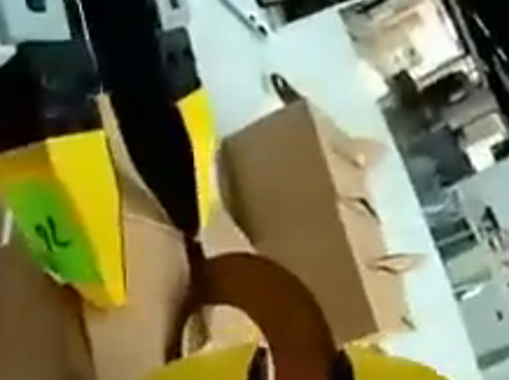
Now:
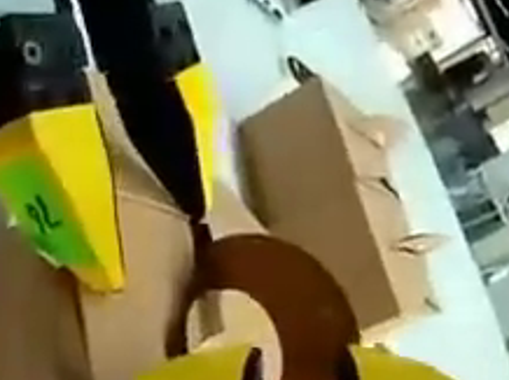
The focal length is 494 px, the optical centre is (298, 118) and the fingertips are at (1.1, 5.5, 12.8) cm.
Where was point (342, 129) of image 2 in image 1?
[325, 151]
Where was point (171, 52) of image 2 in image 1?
[177, 78]
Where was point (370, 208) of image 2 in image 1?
[350, 227]
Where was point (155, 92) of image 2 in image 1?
[159, 115]
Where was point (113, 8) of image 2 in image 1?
[123, 33]
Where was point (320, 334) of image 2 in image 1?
[306, 349]
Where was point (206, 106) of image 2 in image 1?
[205, 130]
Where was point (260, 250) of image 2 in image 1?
[250, 268]
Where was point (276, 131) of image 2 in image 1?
[260, 150]
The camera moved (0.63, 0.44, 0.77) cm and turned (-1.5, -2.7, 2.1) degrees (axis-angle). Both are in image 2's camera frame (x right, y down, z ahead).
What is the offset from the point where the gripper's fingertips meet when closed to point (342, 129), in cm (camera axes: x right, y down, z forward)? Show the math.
Match in image 1: (325, 151)
Lens distortion: small
Corrected for the turn = (325, 151) rotated by (1.5, 2.7, -2.1) degrees = (349, 137)
Shift in y = 137 - 129 = 8 px, too small to triangulate
Depth ≈ 35.5 cm
Right of the camera = (x - centre x) · depth / focal length = (342 - 298) · 35.5 / 494 = 3.2 cm
Down from the camera = (y - centre y) · depth / focal length = (129 - 118) · 35.5 / 494 = 0.8 cm
Offset = (right, down, depth) - fingertips = (3.2, 0.8, 35.5) - (1.1, 5.5, 12.8) = (2.1, -4.7, 22.7) cm
Between the fingers? no
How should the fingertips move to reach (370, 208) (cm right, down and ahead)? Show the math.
Match in image 1: (350, 227)
Lens distortion: small
Corrected for the turn = (350, 227) rotated by (1.5, 2.7, -2.1) degrees = (377, 212)
Shift in x = 377 - 370 = 7 px, too small to triangulate
Depth ≈ 32.1 cm
Right of the camera ≈ 4.7 cm
Down from the camera ≈ 6.0 cm
Offset = (right, down, depth) - fingertips = (4.7, 6.0, 32.1) - (1.1, 5.5, 12.8) = (3.6, 0.5, 19.3) cm
Between the fingers? no
